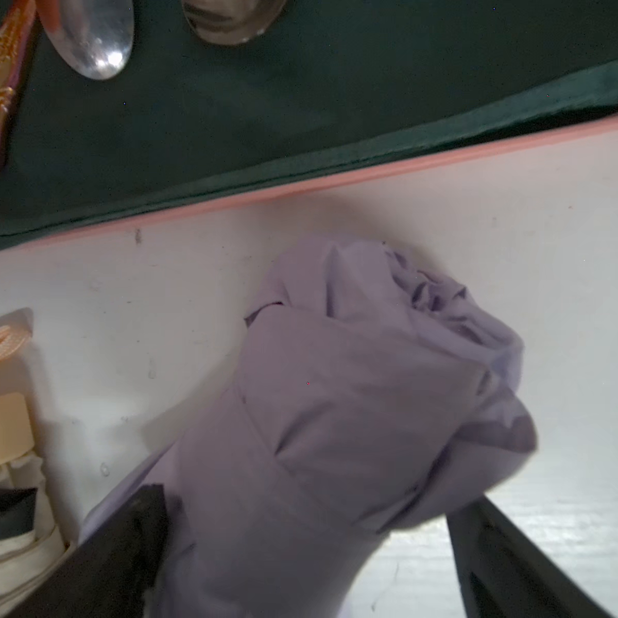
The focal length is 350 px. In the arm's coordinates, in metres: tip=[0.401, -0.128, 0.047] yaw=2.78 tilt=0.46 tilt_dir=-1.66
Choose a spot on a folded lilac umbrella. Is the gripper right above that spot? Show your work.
Folded lilac umbrella: at (355, 401)
Going straight down, the gripper lands at: (308, 498)
Gap right in the picture ≈ 0.014 m
Gap up in the picture ≈ 0.031 m
Picture right, in the arm's axes = (cos(yaw), sin(yaw)) = (cos(2.78), sin(2.78)) = (-0.935, 0.354)
Picture up, in the arm's axes = (-sin(yaw), cos(yaw)) = (-0.354, -0.935)
Move = gap right × picture right + gap up × picture up = 0.014 × (-0.935, 0.354) + 0.031 × (-0.354, -0.935) = (-0.024, -0.024) m
Goal = tip + move = (0.401, -0.128) + (-0.024, -0.024) = (0.377, -0.152) m
Length of the move = √((-0.024)² + (-0.024)²) = 0.034 m
Lined up (within 0.02 m)? 0.034 ≥ 0.02, so no
